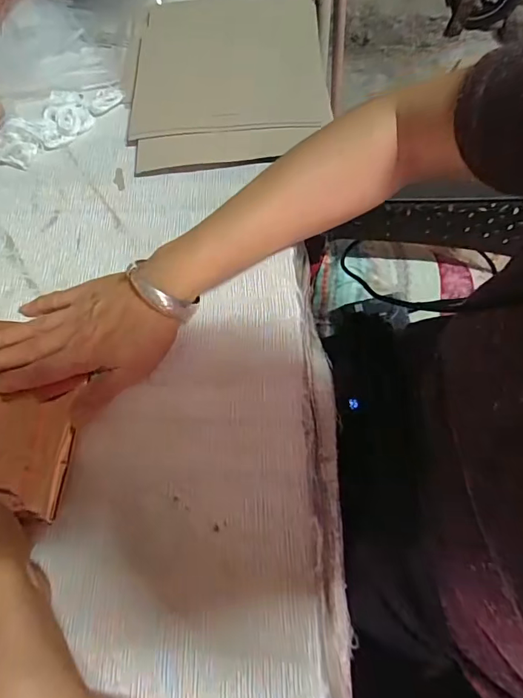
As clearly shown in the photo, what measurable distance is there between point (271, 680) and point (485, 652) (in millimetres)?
202

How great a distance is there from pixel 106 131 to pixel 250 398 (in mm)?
313

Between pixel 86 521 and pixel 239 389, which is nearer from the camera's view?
pixel 86 521

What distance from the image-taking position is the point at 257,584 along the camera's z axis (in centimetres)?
30.2

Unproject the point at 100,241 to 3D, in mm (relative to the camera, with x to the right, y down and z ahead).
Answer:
(-149, -101, 384)

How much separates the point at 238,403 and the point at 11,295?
21.8 centimetres

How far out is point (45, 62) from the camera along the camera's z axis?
1.393ft

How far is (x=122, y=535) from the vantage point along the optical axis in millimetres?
306

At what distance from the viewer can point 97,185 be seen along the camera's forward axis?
1.315 feet

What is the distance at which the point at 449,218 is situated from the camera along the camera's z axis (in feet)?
1.829

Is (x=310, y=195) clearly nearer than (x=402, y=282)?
Yes

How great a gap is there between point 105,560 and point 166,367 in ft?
0.414

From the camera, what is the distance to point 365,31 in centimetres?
141.6

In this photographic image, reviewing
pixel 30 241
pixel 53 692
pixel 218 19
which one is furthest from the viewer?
pixel 218 19

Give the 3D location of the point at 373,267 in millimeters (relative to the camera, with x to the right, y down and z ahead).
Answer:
(152, -122, 643)

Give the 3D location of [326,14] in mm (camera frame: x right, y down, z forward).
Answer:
(100, -515, 620)

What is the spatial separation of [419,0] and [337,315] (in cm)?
141.7

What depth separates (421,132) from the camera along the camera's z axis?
313mm

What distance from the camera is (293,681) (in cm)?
28.7

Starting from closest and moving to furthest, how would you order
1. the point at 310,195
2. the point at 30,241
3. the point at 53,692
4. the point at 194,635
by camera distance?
1. the point at 53,692
2. the point at 194,635
3. the point at 310,195
4. the point at 30,241

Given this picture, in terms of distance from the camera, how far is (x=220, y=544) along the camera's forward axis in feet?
1.012

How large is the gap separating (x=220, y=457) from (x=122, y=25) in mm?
499

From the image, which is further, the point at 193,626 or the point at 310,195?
the point at 310,195
